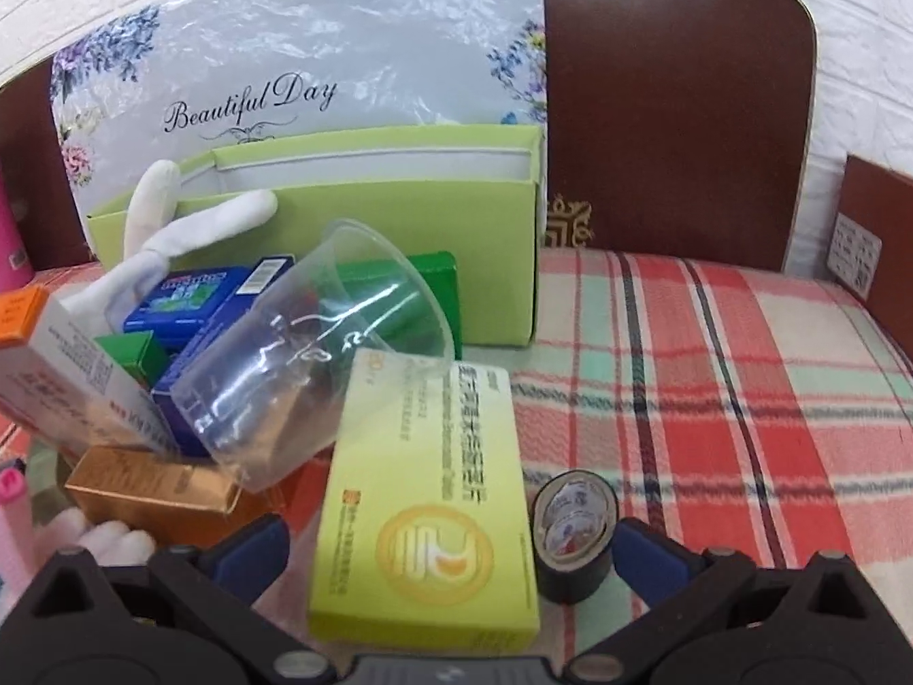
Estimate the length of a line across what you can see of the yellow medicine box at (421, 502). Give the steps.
Physical size ≈ 5.5 cm
Edge pixels: (327, 492), (527, 515)
Apparent size = √((527 − 327)² + (515 − 492)²) = 201 px
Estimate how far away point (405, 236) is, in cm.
22.4
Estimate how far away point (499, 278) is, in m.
0.232
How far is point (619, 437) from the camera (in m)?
0.213
